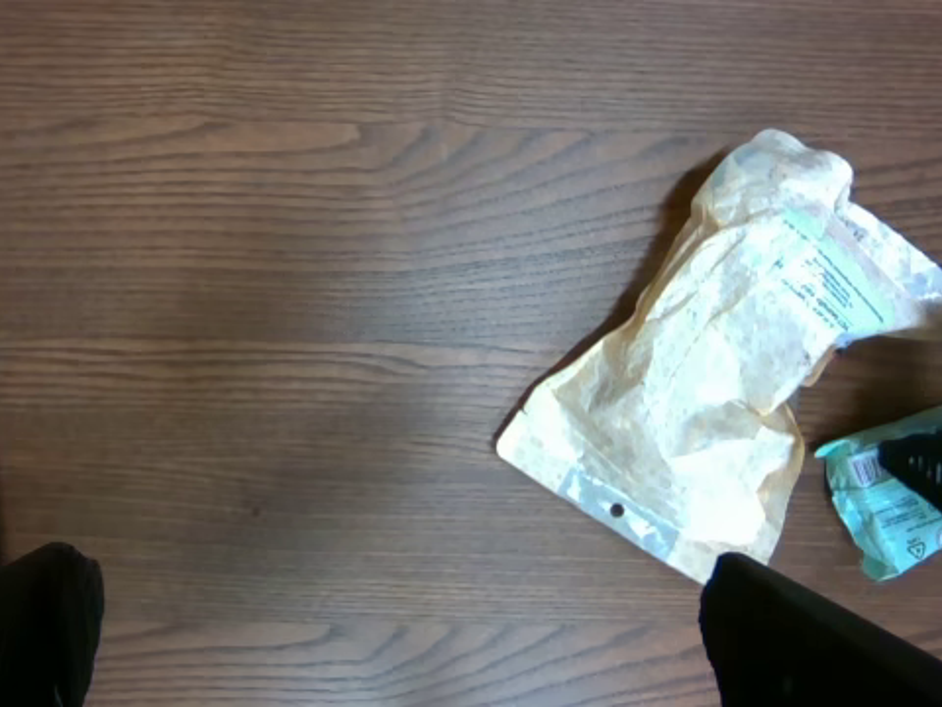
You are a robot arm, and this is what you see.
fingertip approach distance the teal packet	19.8 centimetres
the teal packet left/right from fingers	27.6 centimetres right
